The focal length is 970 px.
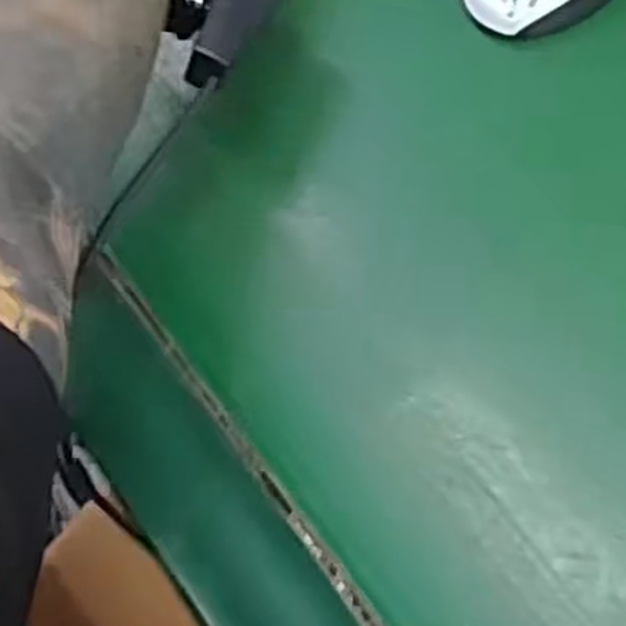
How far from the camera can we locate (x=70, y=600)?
57.3 centimetres

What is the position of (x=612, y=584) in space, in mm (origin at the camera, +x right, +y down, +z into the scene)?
(127, 115, 392)

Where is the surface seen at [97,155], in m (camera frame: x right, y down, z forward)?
(-0.076, -0.057, 0.371)

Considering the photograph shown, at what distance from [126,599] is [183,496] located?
0.20 m

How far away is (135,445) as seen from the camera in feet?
1.47

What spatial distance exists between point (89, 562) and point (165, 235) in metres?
0.22

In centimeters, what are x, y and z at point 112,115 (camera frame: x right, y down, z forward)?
(-7.1, -7.2, 37.3)

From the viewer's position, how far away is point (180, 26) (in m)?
0.44

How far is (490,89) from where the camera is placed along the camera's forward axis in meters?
0.48

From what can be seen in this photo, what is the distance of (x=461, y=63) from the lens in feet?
1.61

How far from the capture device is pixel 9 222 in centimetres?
31.4

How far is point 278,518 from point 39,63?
0.665ft

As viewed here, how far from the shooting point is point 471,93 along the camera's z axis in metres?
0.49

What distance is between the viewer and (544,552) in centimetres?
40.0

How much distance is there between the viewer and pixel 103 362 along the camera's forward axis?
18.09 inches

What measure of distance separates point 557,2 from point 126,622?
0.43m

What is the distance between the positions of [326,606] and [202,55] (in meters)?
0.24

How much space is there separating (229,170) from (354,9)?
11.0 centimetres
